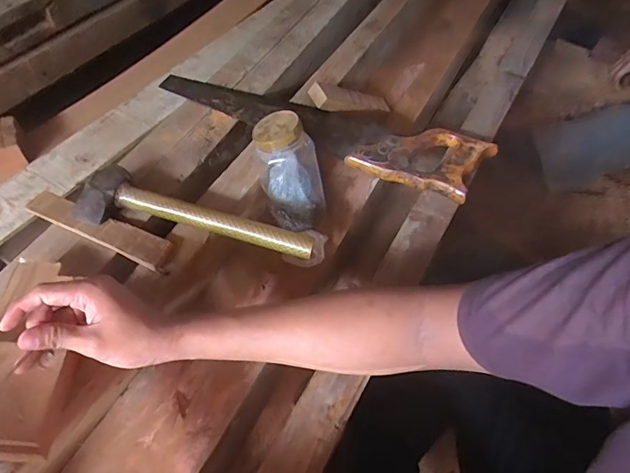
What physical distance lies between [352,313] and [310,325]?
1.60 inches

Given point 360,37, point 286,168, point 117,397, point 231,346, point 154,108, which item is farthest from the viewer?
point 154,108

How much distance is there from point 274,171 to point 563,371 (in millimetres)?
390

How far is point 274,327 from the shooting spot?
404 millimetres

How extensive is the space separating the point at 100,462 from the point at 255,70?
60.3cm

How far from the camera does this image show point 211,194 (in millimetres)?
567

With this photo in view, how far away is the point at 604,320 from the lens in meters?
0.287

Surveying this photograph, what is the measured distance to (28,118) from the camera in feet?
2.889

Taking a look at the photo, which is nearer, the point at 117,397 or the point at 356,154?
the point at 117,397

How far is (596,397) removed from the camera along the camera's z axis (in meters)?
0.313

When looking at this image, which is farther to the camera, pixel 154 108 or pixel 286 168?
pixel 154 108

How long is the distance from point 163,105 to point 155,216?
0.433m

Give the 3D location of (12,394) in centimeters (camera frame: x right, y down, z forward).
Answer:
(-26.3, 13.7, 34.7)

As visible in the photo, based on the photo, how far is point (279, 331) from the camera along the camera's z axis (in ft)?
1.325

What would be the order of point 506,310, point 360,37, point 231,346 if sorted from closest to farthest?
point 506,310 < point 231,346 < point 360,37

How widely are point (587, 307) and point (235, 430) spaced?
0.368 m

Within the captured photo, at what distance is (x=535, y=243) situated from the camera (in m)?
1.218

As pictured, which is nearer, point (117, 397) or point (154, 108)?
point (117, 397)

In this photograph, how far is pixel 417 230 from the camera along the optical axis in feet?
1.863

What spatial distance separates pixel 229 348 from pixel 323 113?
390 millimetres

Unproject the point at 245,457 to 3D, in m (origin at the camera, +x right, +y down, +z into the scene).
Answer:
(-0.079, 0.249, 0.477)

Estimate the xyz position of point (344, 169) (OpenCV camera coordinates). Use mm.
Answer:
(43, -102, 664)

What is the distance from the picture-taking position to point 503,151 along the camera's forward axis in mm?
995
